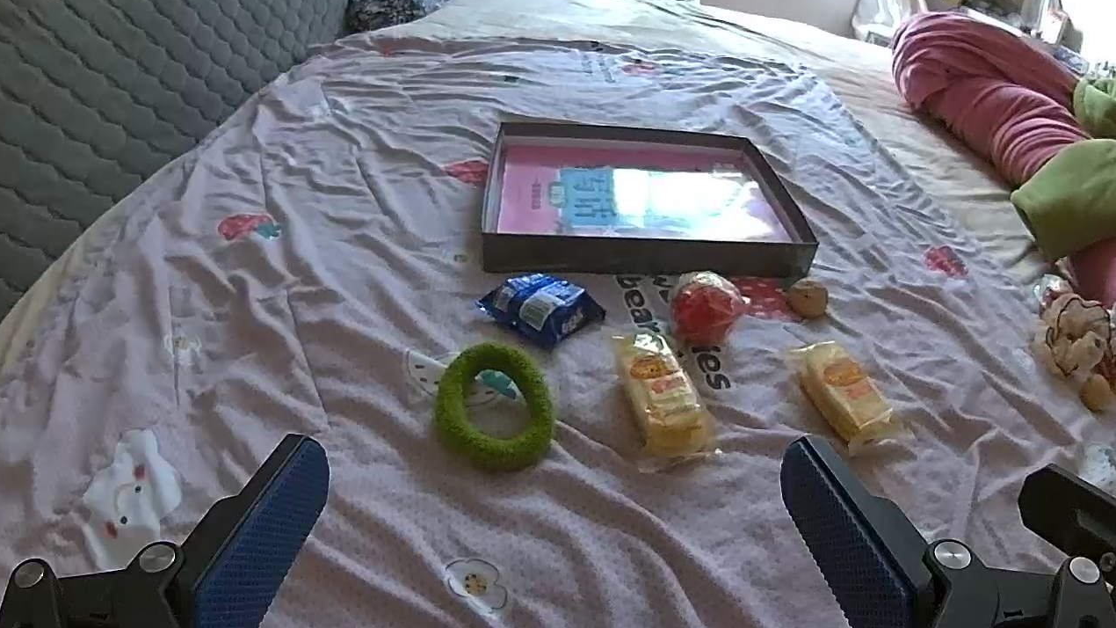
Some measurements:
<question>Of the right or left border of the picture, which does the yellow snack pack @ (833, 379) sit away from?</question>
<answer>left</answer>
<question>In standard pixel coordinates, does the yellow snack pack have a smaller x-coordinate than the fuzzy green scrunchie?</question>
<answer>no</answer>
<question>Which side of the red snack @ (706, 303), right or left in the camera view, faces away from the fuzzy green scrunchie?</question>
<answer>right</answer>
<question>Sorting the red snack and the fuzzy green scrunchie by pixel row counted from the top, smallest first, which ends up first in the list: the fuzzy green scrunchie or the red snack?</question>
<answer>the red snack</answer>
<question>If the picture were mirrored top-to-bottom, would the fuzzy green scrunchie then sit nearer the bottom edge than the red snack?</question>
<answer>no</answer>
